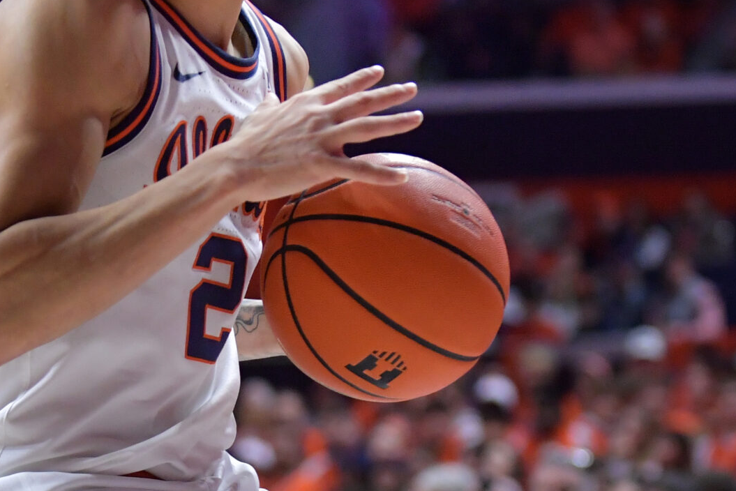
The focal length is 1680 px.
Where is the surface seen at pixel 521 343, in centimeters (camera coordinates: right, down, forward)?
(113, 73, 1254)

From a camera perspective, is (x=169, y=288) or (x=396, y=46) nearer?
(x=169, y=288)

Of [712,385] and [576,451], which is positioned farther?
[712,385]

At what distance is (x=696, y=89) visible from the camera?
613 inches

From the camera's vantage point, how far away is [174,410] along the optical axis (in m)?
2.53

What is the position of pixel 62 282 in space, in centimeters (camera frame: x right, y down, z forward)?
(-40, 5, 220)

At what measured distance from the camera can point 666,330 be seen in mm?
12469

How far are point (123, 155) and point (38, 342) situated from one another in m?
0.35

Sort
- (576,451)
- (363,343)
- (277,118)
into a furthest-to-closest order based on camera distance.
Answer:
(576,451) → (363,343) → (277,118)

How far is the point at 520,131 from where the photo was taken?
16097 mm

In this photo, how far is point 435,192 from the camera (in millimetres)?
2747

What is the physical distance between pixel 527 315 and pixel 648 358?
2.19m

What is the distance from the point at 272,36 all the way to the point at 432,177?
0.39 meters

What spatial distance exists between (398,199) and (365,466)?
6.31m

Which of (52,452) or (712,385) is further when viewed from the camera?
(712,385)

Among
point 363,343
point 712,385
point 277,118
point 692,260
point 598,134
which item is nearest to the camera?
point 277,118

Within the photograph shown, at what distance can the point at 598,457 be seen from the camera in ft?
28.6

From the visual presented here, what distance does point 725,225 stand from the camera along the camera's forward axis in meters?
14.7

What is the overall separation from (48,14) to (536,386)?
8.91 m

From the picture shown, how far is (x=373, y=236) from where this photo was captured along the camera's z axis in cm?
268

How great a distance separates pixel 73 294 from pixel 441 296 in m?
0.70

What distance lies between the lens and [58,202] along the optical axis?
2.27m

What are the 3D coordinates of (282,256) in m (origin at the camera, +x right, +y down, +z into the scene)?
(-0.14, 0.02, 2.74)
